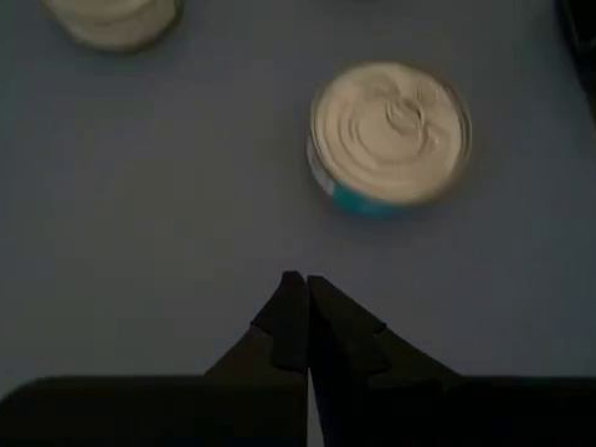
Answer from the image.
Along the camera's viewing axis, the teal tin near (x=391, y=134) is 21.9 cm out.
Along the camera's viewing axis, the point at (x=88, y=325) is 21.1 cm out.
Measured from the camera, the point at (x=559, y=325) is 23.3 cm away.
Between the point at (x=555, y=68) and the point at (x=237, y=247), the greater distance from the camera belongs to the point at (x=555, y=68).
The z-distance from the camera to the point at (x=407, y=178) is 21.5 cm.
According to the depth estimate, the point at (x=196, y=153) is 23.8 cm from the camera.
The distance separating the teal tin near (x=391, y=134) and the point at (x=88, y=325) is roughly 19.4 cm.
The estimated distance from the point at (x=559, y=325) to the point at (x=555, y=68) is 16.5 cm.
